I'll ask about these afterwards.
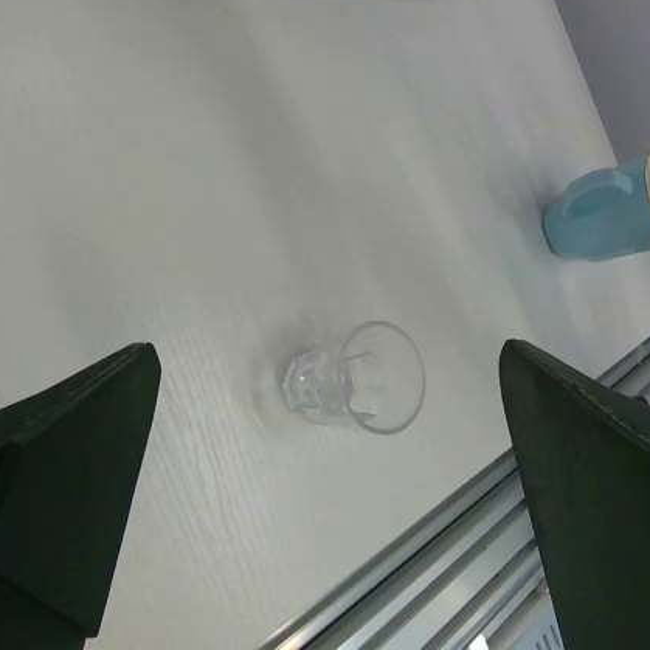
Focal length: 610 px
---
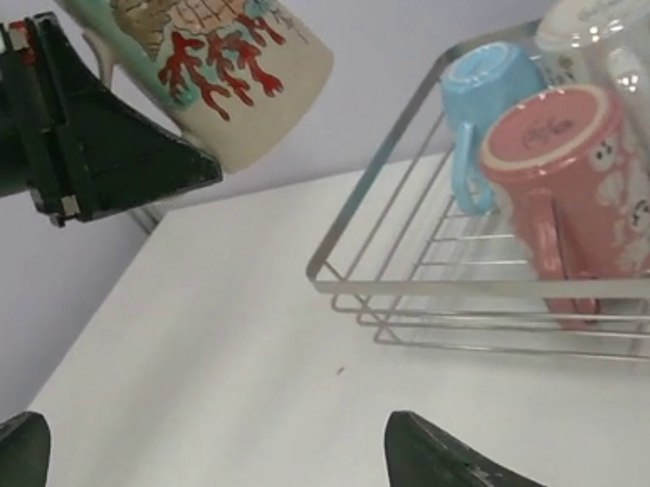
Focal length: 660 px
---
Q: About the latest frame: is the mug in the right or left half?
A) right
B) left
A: B
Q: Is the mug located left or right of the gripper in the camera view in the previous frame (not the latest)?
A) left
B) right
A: B
